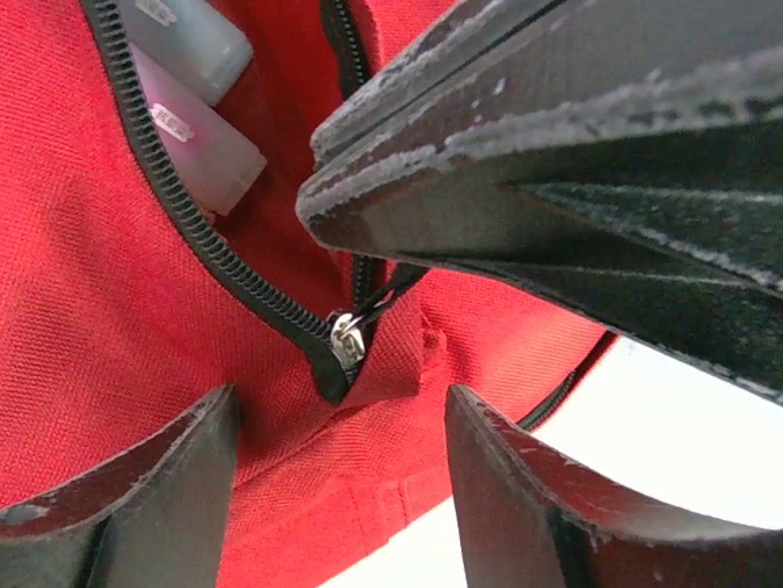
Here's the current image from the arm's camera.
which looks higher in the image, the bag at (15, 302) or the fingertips the bag at (15, 302)
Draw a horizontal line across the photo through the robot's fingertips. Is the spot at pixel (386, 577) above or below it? below
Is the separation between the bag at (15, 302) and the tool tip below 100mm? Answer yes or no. yes
